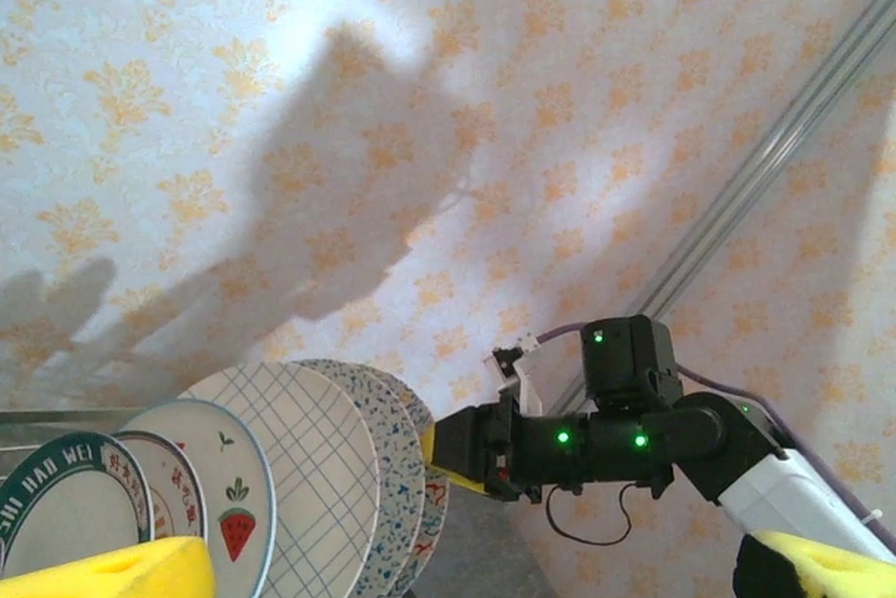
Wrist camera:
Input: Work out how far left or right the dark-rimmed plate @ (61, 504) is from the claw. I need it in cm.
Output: 29.1 cm to the left
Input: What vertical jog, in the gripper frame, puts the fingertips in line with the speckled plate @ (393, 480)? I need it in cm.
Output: 24.2 cm down
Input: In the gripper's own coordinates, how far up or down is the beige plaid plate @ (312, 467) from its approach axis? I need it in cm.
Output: 22.0 cm down
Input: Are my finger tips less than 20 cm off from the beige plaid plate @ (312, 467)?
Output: no
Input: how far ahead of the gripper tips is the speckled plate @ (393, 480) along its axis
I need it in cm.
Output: 32.5 cm
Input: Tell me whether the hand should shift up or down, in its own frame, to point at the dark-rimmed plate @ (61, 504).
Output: down
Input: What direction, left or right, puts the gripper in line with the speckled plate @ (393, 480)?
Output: left
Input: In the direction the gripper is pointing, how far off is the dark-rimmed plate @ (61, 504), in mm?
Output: 246 mm
